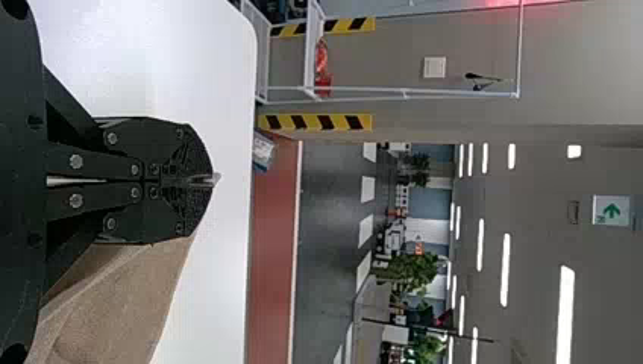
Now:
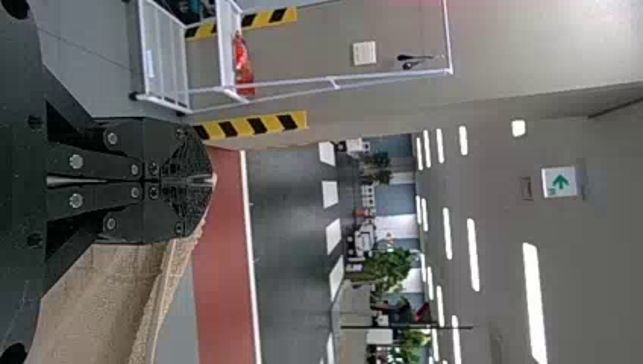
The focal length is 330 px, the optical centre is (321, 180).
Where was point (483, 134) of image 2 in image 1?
[534, 152]
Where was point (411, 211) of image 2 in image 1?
[444, 217]
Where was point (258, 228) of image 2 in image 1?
[304, 214]
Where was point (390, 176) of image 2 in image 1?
[427, 179]
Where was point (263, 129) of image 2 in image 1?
[330, 126]
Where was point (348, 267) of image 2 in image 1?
[374, 263]
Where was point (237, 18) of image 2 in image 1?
[321, 24]
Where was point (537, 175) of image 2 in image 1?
[587, 200]
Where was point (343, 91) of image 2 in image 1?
[410, 101]
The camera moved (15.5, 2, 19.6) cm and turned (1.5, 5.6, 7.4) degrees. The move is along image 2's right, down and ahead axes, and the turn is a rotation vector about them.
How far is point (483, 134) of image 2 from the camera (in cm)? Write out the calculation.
Same point in image 1: (534, 152)
Lens distortion: small
Without the rotation = (534, 152) rotated by (-1.5, -5.6, -7.4) degrees = (486, 138)
Disparity in y = 138 - 134 = 4 px, too small to triangulate
Depth by eye ≈ 475.0 cm
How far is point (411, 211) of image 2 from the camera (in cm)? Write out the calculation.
Same point in image 1: (444, 217)
Lens distortion: small
Without the rotation = (444, 217) rotated by (-1.5, -5.6, -7.4) degrees = (413, 211)
Disparity in x = 413 - 411 = 2 px, too small to triangulate
Depth by eye ≈ 1246.8 cm
